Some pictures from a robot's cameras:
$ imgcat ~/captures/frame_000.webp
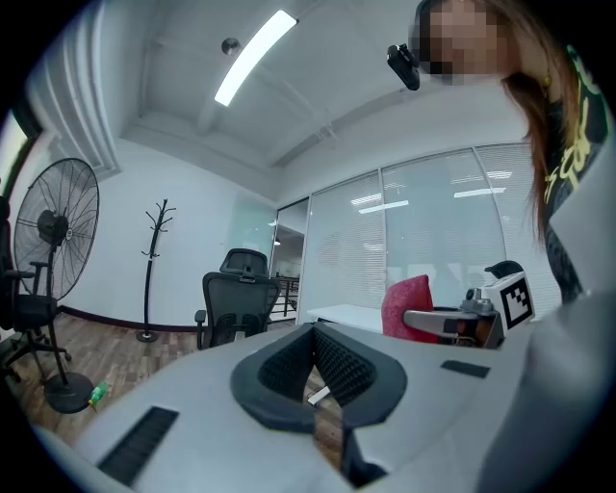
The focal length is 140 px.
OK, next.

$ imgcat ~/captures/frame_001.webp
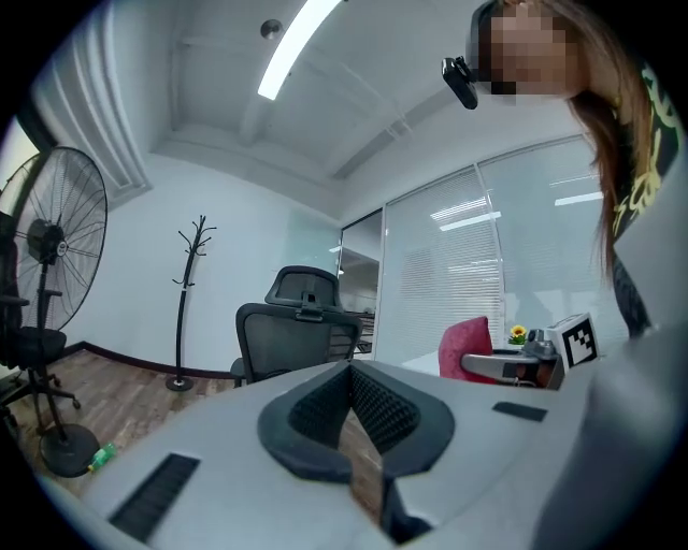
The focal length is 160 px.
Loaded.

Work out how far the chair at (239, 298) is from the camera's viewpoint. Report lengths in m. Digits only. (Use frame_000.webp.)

0.88

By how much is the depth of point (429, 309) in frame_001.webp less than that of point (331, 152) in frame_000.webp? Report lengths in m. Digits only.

0.87

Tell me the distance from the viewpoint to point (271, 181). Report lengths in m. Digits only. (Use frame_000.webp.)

2.87

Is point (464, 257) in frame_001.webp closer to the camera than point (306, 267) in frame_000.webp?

yes

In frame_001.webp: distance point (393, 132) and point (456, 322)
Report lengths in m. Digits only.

2.25

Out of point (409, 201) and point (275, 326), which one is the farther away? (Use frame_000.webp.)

point (275, 326)

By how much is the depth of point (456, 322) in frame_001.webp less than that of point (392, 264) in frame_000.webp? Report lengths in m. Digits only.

0.21

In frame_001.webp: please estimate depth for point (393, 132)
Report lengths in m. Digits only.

1.60

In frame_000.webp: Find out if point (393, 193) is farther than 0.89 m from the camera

yes

